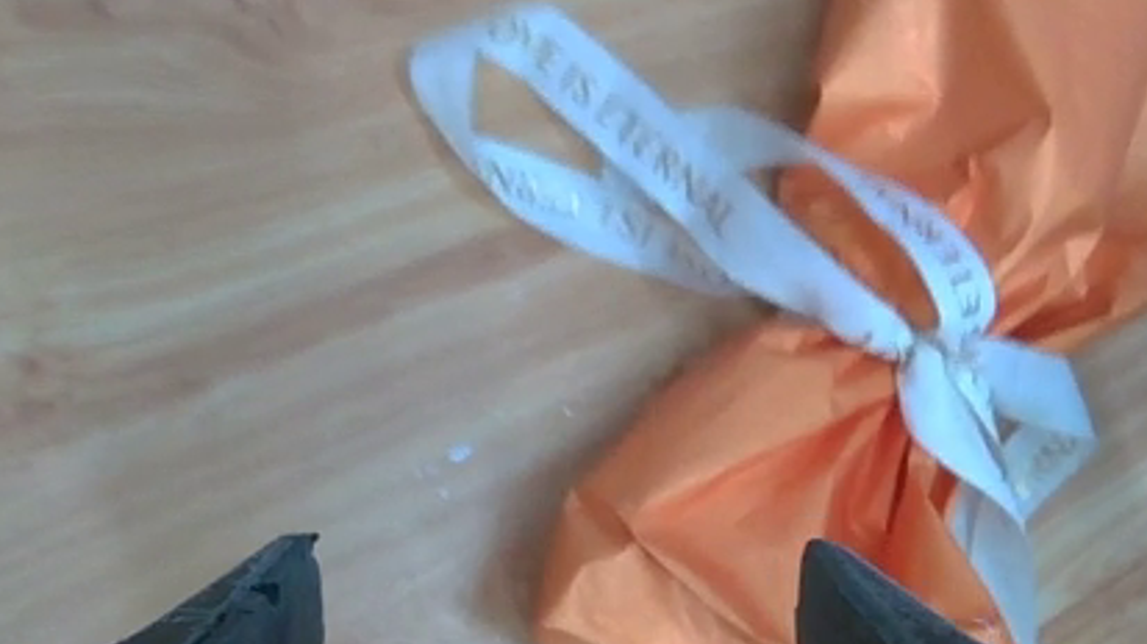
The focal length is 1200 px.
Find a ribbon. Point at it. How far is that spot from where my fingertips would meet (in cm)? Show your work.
Where the fingertips would meet: pixel (554, 560), depth ≈ 14.9 cm
Ribbon: pixel (670, 215), depth ≈ 38.4 cm
Ahead = object depth − fingertip depth = 38.4 − 14.9 = 23.5 cm
Right of the fingertips ≈ 3.5 cm
Down from the fingertips ≈ -8.3 cm
Total distance = √(ahead² + right² + down²) = √(23.5² + 3.5² + (-8.3)²) = 25.2 cm
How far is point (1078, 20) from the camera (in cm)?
37.9
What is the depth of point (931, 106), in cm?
39.1
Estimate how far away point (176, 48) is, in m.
0.357
